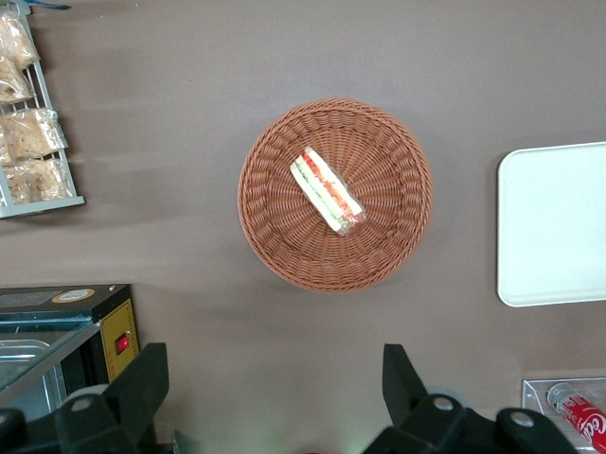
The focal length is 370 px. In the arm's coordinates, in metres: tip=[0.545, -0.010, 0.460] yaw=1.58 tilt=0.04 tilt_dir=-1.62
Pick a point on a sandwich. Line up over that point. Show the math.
Sandwich: at (327, 192)
Going straight down, the gripper lands at: (308, 219)
Offset right in the image ≈ 0.029 m
Offset up in the image ≈ 0.049 m
Image right, in the arm's axes = (cos(yaw), sin(yaw)) = (cos(1.58), sin(1.58)) = (-0.009, 1.000)
Image up, in the arm's axes = (-sin(yaw), cos(yaw)) = (-1.000, -0.009)
Move = offset right * image right + offset up * image up = 0.029 * (-0.009, 1.000) + 0.049 * (-1.000, -0.009) = (-0.049, 0.029) m
Goal = tip + move = (0.545, -0.010) + (-0.049, 0.029) = (0.496, 0.019) m
Distance to move = sqrt((-0.049)^2 + 0.029^2) = 0.057 m
Lined up before moving (within 0.02 m)? 0.057 >= 0.02, so no
